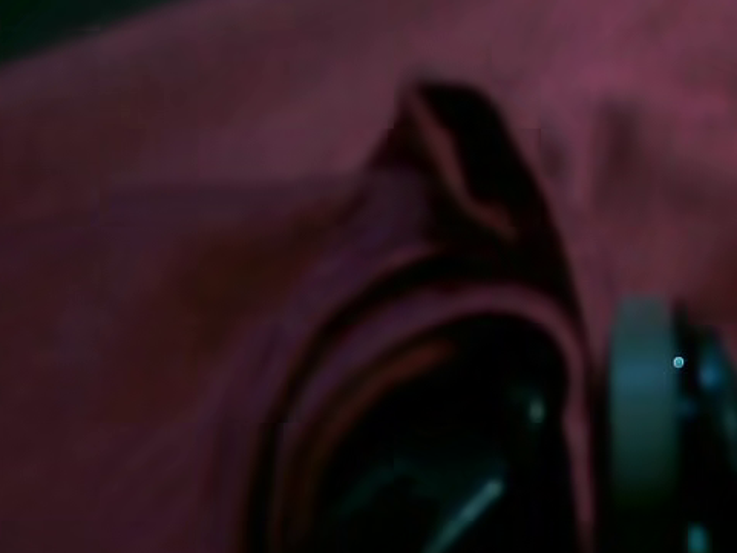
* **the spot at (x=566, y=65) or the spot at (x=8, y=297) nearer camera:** The spot at (x=8, y=297)
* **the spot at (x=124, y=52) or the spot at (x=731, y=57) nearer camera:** The spot at (x=124, y=52)
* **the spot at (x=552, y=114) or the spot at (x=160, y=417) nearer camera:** The spot at (x=160, y=417)
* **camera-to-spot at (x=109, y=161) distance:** 173 mm
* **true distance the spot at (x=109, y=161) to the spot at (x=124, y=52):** 20 mm
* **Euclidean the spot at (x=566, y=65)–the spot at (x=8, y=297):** 125 mm
